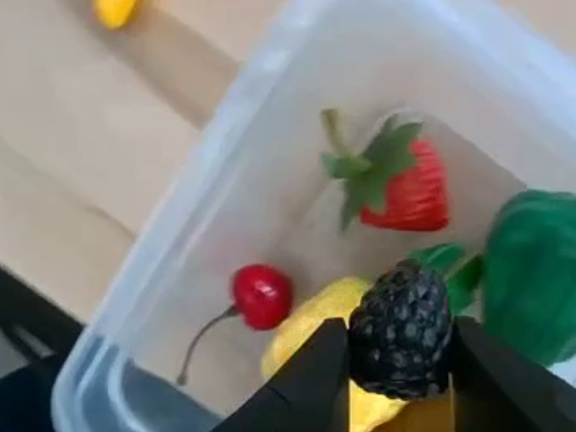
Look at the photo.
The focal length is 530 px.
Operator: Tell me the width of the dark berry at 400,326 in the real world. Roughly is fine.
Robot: The dark berry at 400,326: about 19 mm.
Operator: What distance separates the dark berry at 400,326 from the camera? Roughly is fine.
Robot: It's about 96 mm away.
